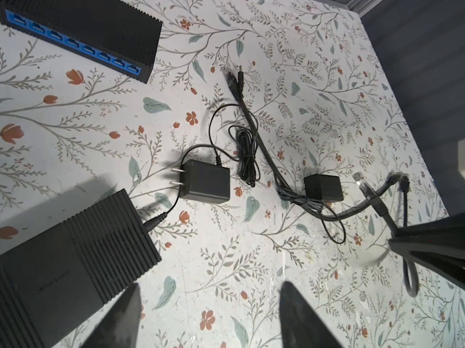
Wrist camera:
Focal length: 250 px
In a horizontally flipped copy of this photo, which side of the plug at [203, 178] would the power adapter at [322, 185] be on: right or left? Format: JSON -> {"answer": "left"}
Listing the power adapter at [322, 185] and the plug at [203, 178] by position from left to right, someone accidentally reversed the order. Which ended up last, the power adapter at [322, 185] or the plug at [203, 178]? Format: JSON -> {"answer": "the plug"}
